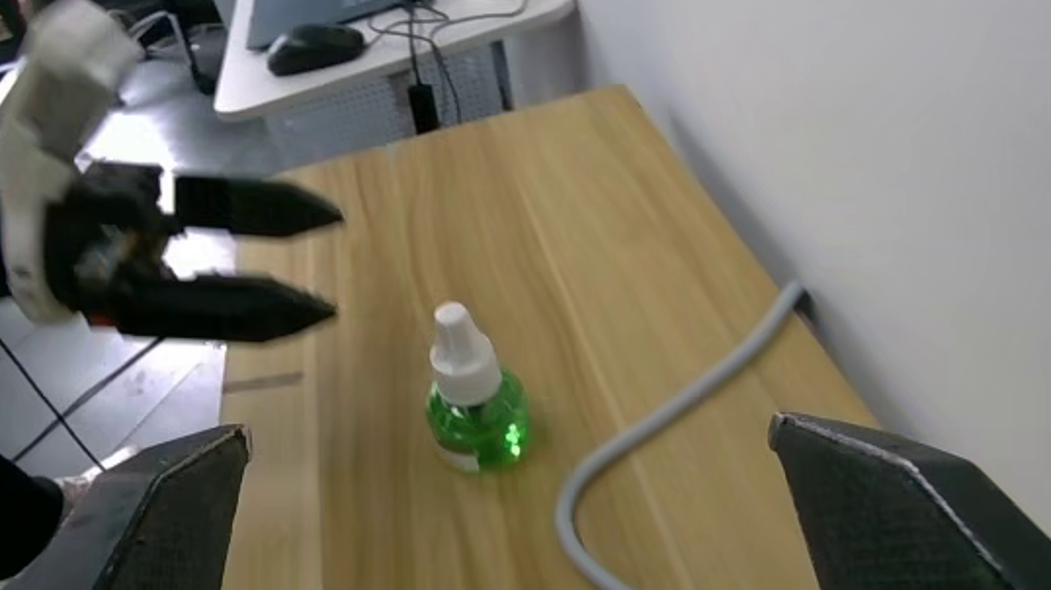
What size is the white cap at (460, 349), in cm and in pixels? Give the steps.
Real span ≈ 4.4 cm
Edges: (449, 303), (474, 403)
Span in pixels = √((474 - 449)² + (403 - 303)²) = 103 px
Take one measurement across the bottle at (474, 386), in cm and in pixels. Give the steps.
Real span ≈ 4.0 cm
Edges: (432, 386), (520, 386)
Span in pixels = 520 - 432 = 88 px
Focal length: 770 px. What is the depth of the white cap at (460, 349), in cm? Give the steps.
Depth = focal length × real span / span in pixels = 770 × 4.4 / 103 = 32.9 cm
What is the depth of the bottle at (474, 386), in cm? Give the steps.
Depth = focal length × real span / span in pixels = 770 × 4.0 / 88 = 35.0 cm
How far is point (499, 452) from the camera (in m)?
0.338
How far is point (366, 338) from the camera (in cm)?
42.7
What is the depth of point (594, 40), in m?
0.807
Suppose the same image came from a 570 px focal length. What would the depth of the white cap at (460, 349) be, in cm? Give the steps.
Depth = focal length × real span / span in pixels = 570 × 4.4 / 103 = 24.3 cm
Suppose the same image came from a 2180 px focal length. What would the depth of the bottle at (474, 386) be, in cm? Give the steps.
Depth = focal length × real span / span in pixels = 2180 × 4.0 / 88 = 99.1 cm
